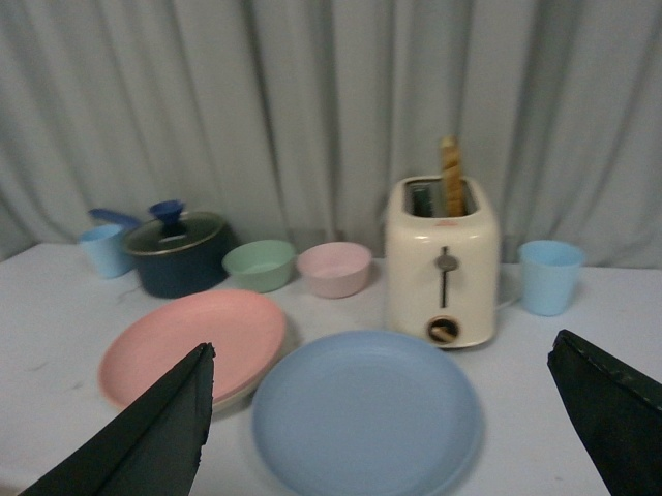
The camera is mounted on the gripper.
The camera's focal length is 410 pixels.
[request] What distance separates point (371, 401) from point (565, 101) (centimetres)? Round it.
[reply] 44
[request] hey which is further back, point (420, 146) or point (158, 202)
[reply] point (158, 202)
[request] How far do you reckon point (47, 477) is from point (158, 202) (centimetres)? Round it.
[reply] 77
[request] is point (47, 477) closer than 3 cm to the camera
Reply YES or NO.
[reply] NO.
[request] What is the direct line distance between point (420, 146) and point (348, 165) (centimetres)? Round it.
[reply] 11
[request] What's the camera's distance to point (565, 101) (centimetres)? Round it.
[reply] 51
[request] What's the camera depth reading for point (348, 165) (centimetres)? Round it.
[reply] 63
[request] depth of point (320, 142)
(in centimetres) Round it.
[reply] 62
